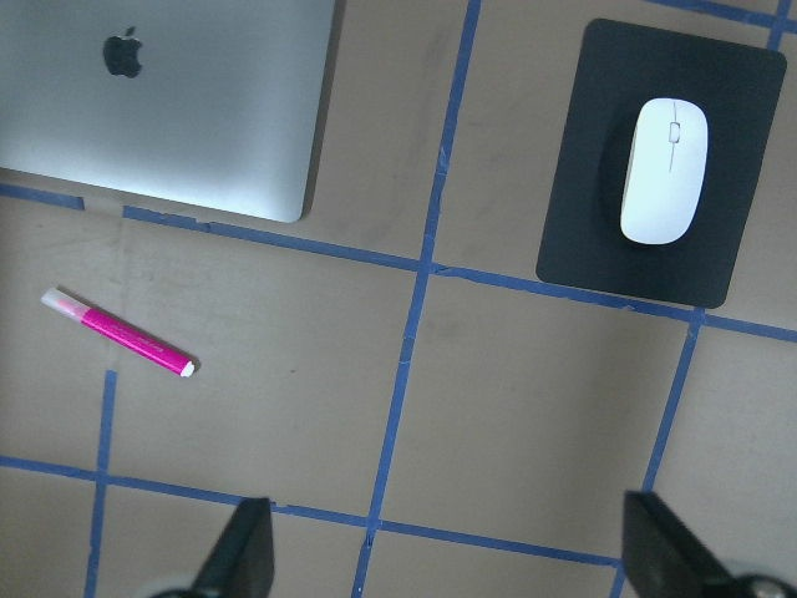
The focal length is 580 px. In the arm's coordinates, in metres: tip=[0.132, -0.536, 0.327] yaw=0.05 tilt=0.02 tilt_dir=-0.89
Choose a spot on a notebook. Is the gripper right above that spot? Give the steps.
Notebook: at (181, 100)
Spot straight below the gripper: (411, 316)
Offset right in the image ≈ -0.175 m
Offset up in the image ≈ 0.177 m
Image right, in the arm's axes = (cos(yaw), sin(yaw)) = (cos(0.05), sin(0.05)) = (0.999, 0.050)
Image up, in the arm's axes = (-sin(yaw), cos(yaw)) = (-0.050, 0.999)
Move = offset right × image right + offset up × image up = -0.175 × (0.999, 0.050) + 0.177 × (-0.050, 0.999) = (-0.184, 0.168) m
Target = tip + move = (0.132, -0.536) + (-0.184, 0.168) = (-0.052, -0.368) m
Length of the move = √((-0.184)² + 0.168²) = 0.249 m
Lined up (within 0.02 m)? 0.249 ≥ 0.02, so no
